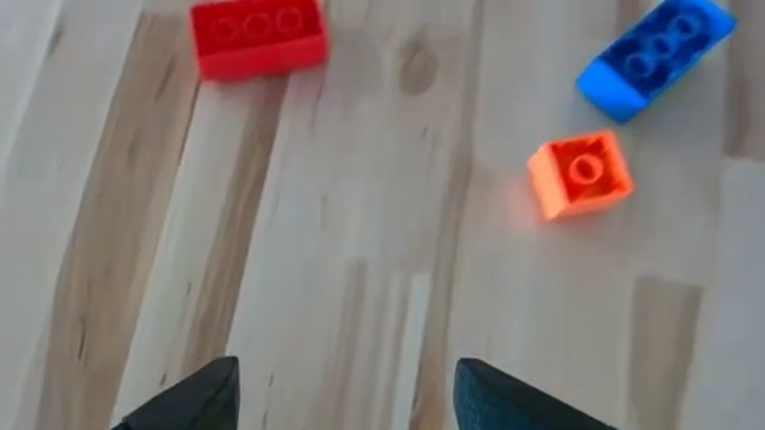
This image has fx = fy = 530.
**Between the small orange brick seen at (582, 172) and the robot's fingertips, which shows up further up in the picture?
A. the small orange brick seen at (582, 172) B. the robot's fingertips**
A

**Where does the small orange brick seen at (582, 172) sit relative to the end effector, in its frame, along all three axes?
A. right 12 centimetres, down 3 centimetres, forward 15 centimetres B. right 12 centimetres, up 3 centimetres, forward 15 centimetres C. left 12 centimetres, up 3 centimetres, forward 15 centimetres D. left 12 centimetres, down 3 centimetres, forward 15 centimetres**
B

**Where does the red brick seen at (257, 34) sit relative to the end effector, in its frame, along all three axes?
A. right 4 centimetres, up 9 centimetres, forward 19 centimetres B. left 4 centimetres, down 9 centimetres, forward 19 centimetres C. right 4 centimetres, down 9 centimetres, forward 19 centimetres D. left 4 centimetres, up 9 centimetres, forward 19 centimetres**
D

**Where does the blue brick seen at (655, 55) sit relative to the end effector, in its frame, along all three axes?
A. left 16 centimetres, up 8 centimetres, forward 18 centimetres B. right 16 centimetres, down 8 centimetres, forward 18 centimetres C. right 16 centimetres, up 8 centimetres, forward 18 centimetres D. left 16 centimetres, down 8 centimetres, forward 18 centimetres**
C

